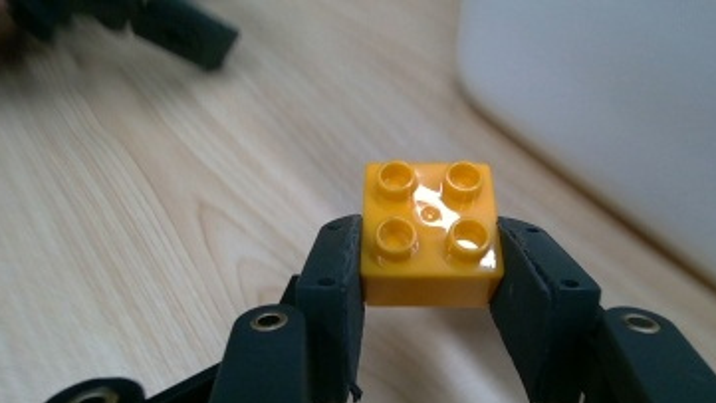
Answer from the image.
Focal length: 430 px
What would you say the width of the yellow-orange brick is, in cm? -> Roughly 3.0 centimetres.
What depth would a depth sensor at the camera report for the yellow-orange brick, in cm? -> Somewhere near 9.4 centimetres.
